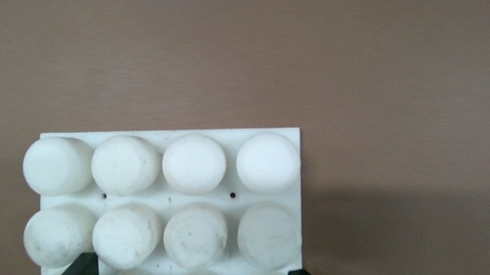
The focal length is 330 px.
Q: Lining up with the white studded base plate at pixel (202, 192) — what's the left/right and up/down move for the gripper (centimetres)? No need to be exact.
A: Right 0 cm; up 4 cm
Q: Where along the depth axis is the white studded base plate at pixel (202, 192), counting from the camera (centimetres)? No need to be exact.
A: 14 cm
